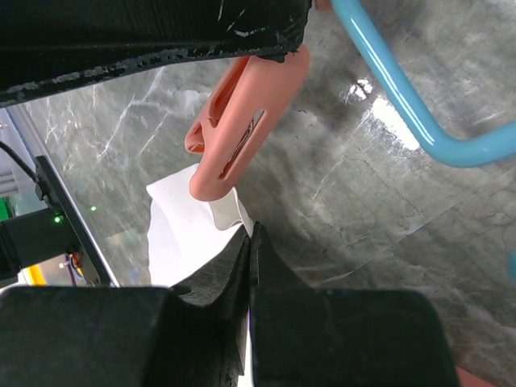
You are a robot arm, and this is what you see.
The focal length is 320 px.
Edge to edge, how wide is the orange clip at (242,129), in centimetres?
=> 2.0 centimetres
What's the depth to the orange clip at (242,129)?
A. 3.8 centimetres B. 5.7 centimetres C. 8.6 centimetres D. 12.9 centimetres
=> C
